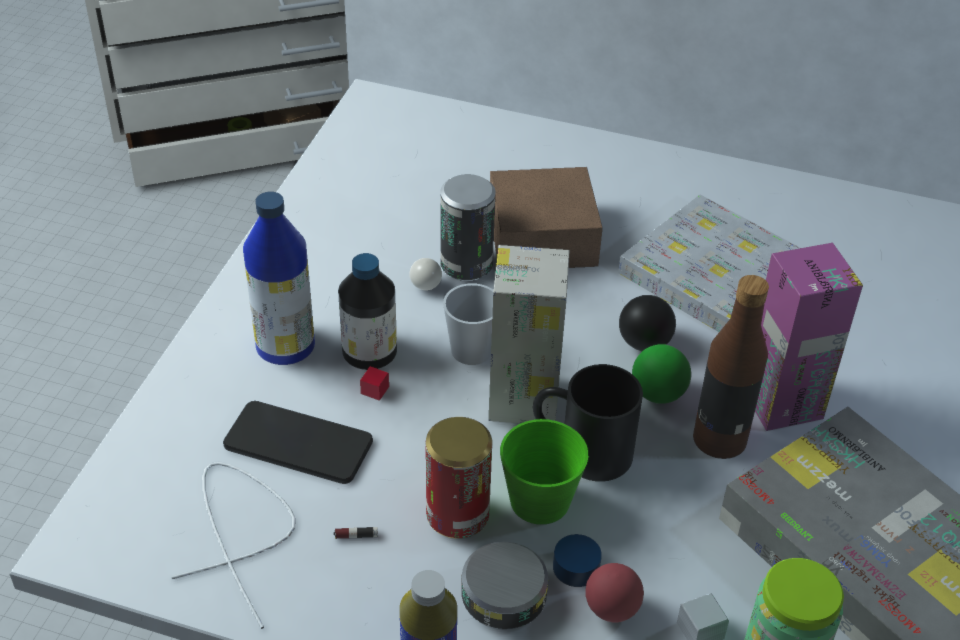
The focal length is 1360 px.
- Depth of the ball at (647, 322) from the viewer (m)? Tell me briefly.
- Around 1.56 m.
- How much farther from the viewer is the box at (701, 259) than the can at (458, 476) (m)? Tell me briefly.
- Roughly 0.35 m farther from the camera.
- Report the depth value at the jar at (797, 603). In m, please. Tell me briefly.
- About 1.20 m.
